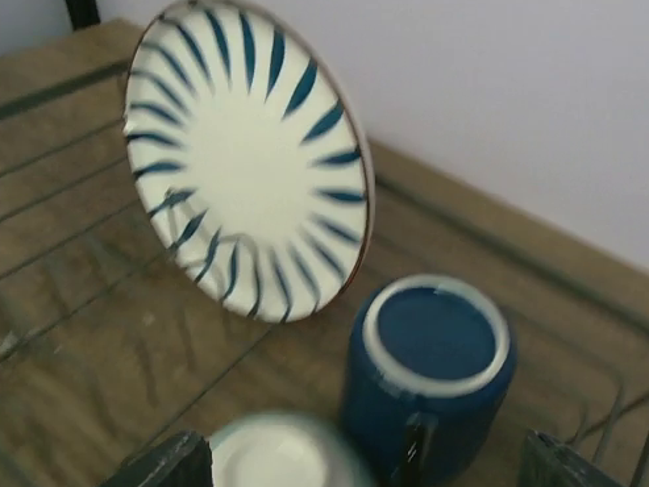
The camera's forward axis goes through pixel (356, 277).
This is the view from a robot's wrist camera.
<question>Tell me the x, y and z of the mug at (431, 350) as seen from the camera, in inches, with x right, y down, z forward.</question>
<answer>[1.4, 1.4, 9.7]</answer>
